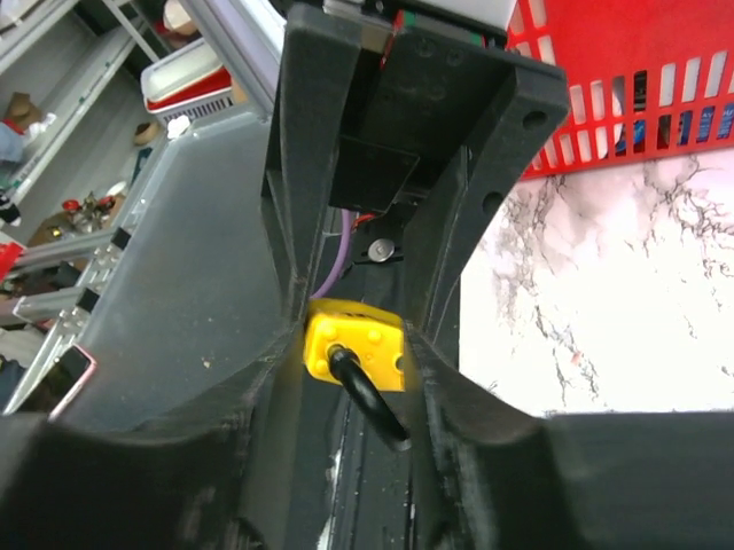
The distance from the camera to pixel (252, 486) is 3.2in.
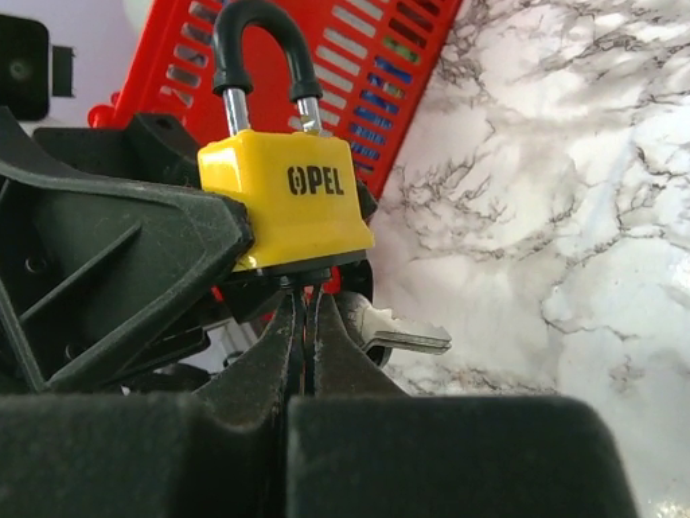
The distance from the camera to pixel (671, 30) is 10.4in.
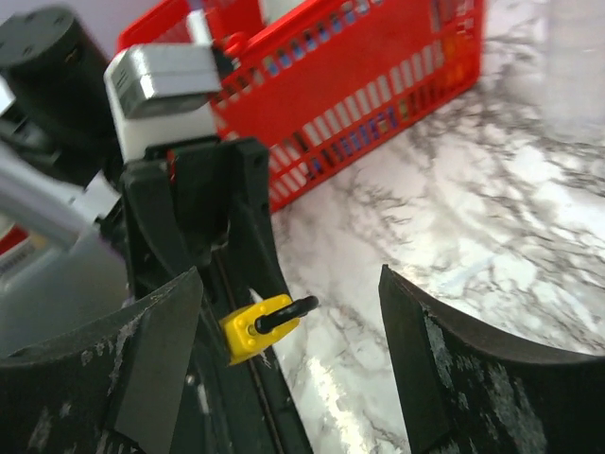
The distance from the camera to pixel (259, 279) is 10.0in.
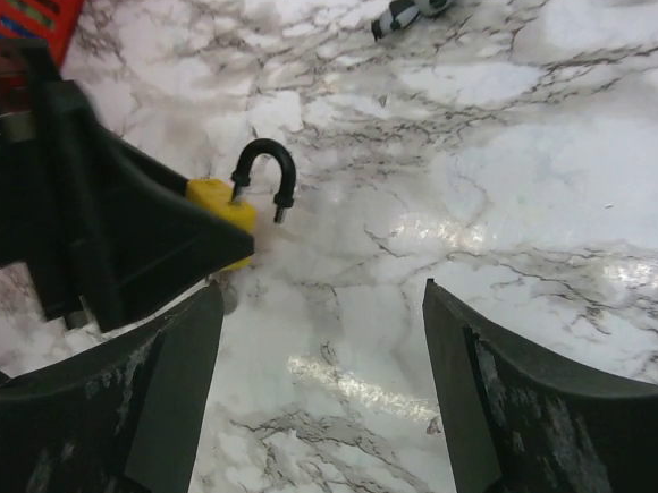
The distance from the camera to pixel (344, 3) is 11.1in.
